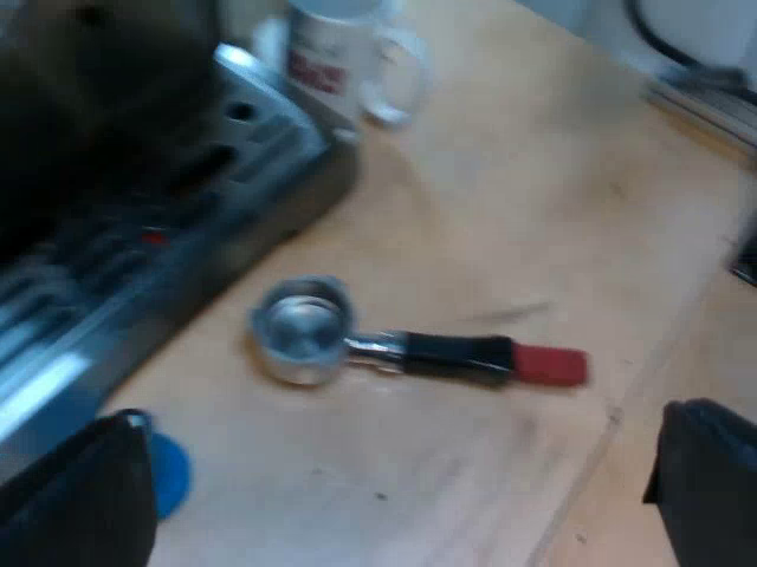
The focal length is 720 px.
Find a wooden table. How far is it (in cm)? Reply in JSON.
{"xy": [497, 213], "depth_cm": 54.0}
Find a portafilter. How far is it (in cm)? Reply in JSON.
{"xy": [308, 333], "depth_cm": 43.8}
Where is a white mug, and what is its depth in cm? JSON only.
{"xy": [343, 59], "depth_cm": 51.2}
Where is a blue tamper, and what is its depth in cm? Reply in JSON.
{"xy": [169, 475], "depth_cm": 37.7}
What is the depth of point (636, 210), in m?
0.56
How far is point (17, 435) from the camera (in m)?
0.34
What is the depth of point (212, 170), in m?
0.45
